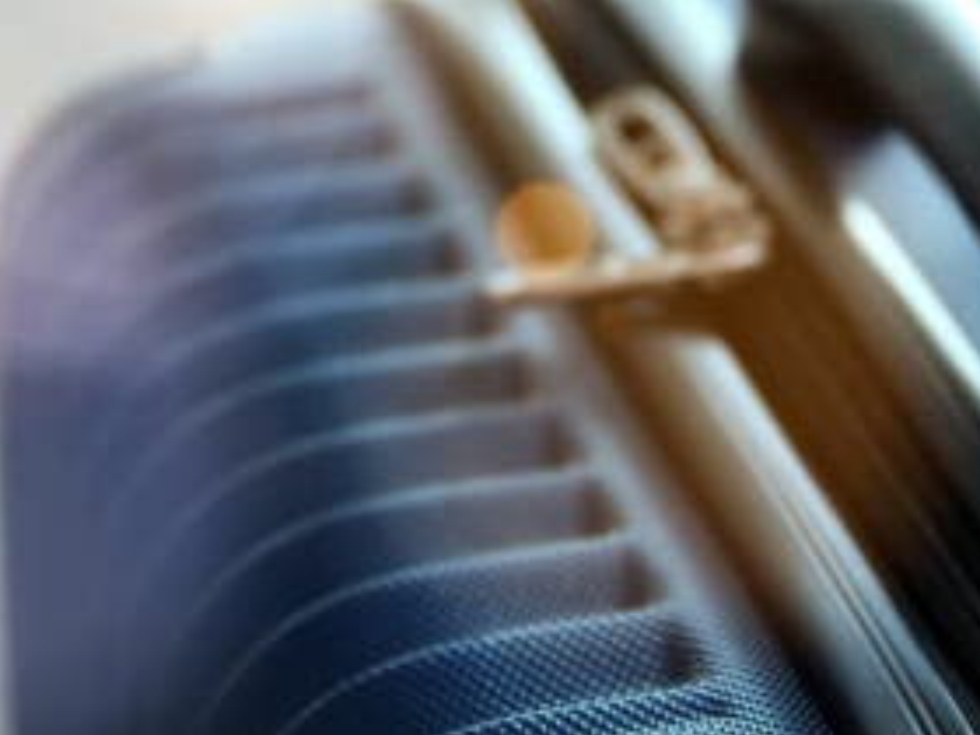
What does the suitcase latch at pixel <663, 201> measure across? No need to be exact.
5 centimeters

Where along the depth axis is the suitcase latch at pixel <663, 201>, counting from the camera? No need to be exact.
97 centimeters

